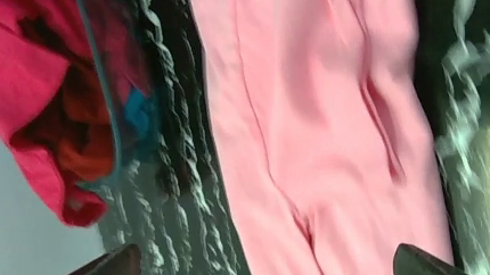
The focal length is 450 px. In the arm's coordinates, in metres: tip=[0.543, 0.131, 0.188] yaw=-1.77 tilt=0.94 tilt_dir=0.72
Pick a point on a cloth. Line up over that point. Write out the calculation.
Cloth: at (303, 1)
Where the gripper would land: (488, 156)
Error right in the image ≈ -0.132 m
Error up in the image ≈ 0.089 m
Image right, in the arm's axes = (cos(yaw), sin(yaw)) = (cos(-1.77), sin(-1.77)) = (-0.198, -0.980)
Image up, in the arm's axes = (-sin(yaw), cos(yaw)) = (0.980, -0.198)
Move = error right * image right + error up * image up = -0.132 * (-0.198, -0.980) + 0.089 * (0.980, -0.198) = (0.113, 0.112) m
Target = tip + move = (0.543, 0.131) + (0.113, 0.112) = (0.656, 0.243) m
Distance to move = sqrt(0.113^2 + 0.112^2) = 0.159 m
Already lined up (within 0.02 m)? 0.159 >= 0.02, so no
